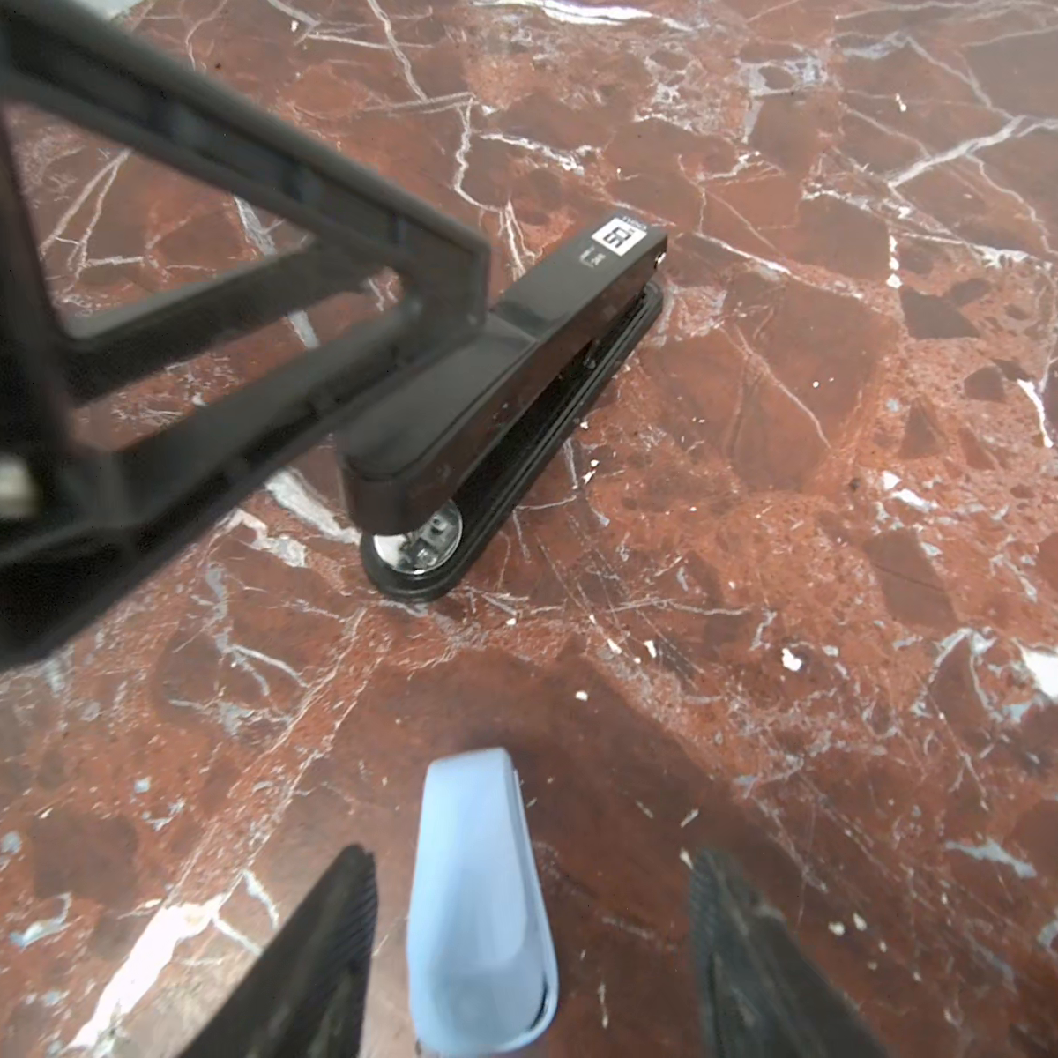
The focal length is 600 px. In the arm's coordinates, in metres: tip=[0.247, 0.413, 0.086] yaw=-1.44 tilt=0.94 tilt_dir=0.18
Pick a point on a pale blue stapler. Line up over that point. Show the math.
Pale blue stapler: pixel (480, 897)
Spot straight below the gripper: (539, 868)
Offset right in the picture ≈ -0.012 m
Offset up in the picture ≈ -0.006 m
Picture right, in the arm's axes = (cos(yaw), sin(yaw)) = (cos(-1.44), sin(-1.44)) = (0.130, -0.991)
Picture up, in the arm's axes = (-sin(yaw), cos(yaw)) = (0.991, 0.130)
Move = offset right · picture right + offset up · picture up = -0.012 · (0.130, -0.991) + (-0.006) · (0.991, 0.130) = (-0.008, 0.011) m
Goal = tip + move = (0.247, 0.413) + (-0.008, 0.011) = (0.239, 0.424) m
Length of the move = √((-0.008)² + 0.011²) = 0.014 m
Lined up to begin with (within 0.02 m)? 0.014 < 0.02, so yes
